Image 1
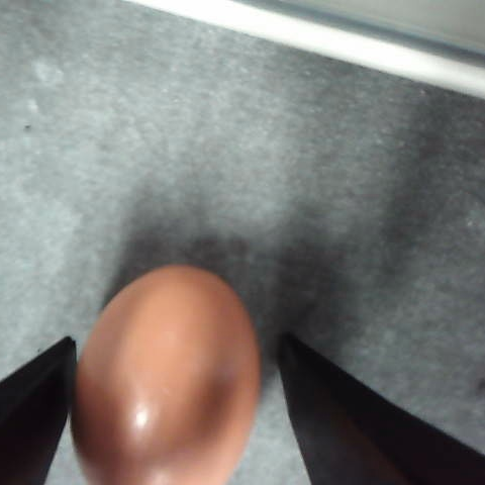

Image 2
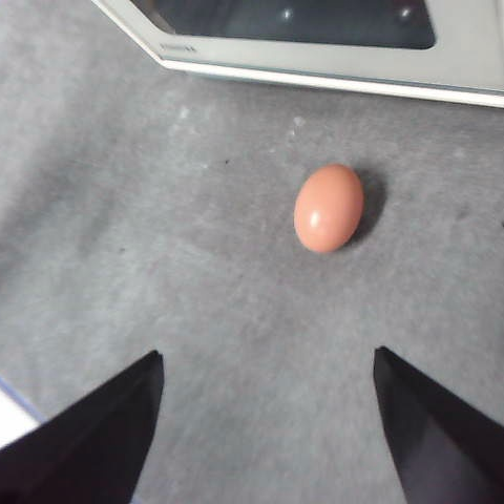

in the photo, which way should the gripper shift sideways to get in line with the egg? Right.
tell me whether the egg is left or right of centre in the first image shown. Left.
